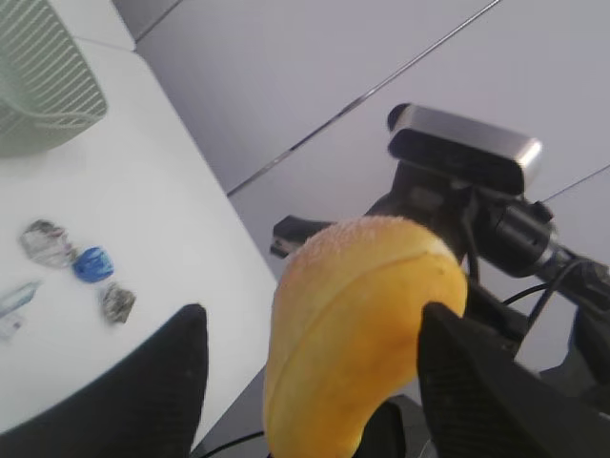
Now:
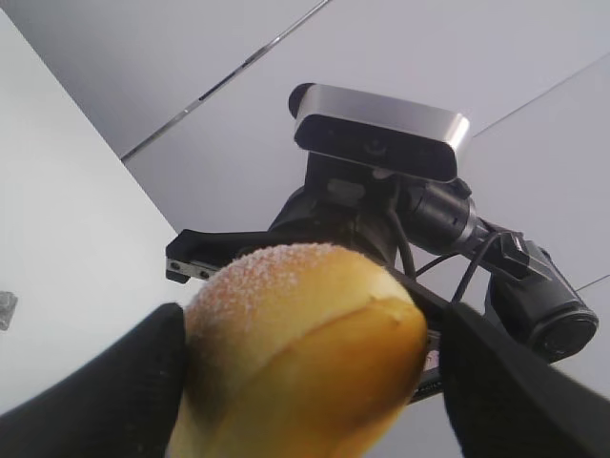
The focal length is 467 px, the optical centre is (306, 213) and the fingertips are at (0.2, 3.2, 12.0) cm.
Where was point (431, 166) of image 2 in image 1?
[502, 180]
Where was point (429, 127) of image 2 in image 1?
[503, 146]
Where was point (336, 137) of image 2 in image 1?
[423, 150]
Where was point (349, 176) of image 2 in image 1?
[430, 185]
